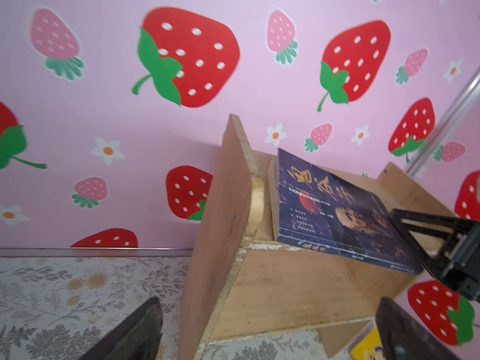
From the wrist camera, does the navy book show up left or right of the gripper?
right
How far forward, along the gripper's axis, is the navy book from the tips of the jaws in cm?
17.0
